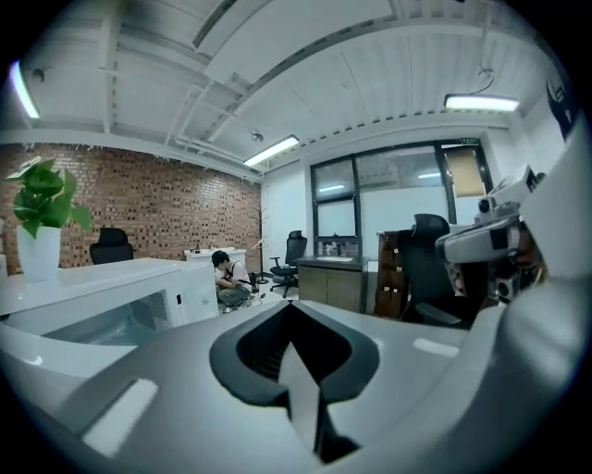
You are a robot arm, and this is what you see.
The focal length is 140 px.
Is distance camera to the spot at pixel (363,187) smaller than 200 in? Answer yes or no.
yes
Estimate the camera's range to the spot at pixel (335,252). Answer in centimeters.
278.4 cm
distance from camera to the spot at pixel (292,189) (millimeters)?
2977 mm
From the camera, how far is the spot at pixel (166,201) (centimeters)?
184.5 cm
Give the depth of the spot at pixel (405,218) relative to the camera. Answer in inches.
81.5 in
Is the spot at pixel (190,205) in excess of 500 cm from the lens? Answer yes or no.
no
